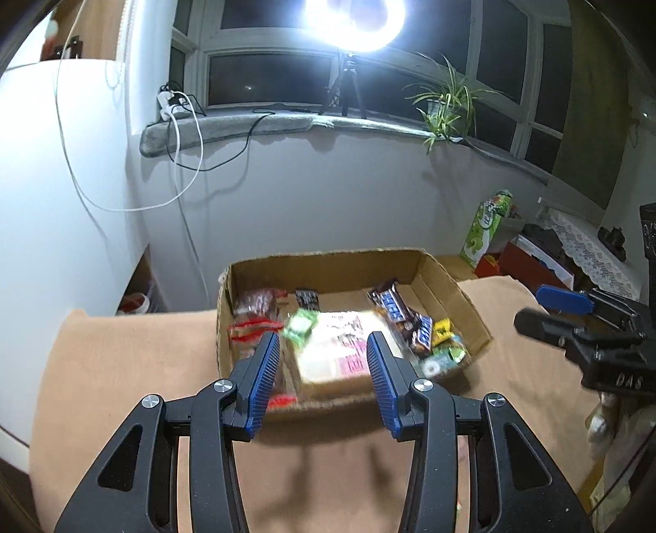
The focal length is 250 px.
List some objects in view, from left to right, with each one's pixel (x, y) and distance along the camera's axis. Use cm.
white power strip: [170, 104], 51.5 cm
red plastic snack bag: [246, 335], 22.8 cm
red plastic snack bag: [261, 303], 24.5 cm
red plastic snack bag: [279, 401], 18.8 cm
green candy wrapper: [297, 329], 23.1 cm
white bread package: [332, 362], 20.8 cm
cardboard box: [342, 280], 32.1 cm
black tripod: [348, 74], 51.7 cm
Snickers bar: [420, 343], 24.8 cm
yellow snack packet: [442, 331], 26.6 cm
green potted plant: [450, 115], 49.9 cm
green juice carton: [489, 214], 75.0 cm
cardboard box: [514, 262], 67.3 cm

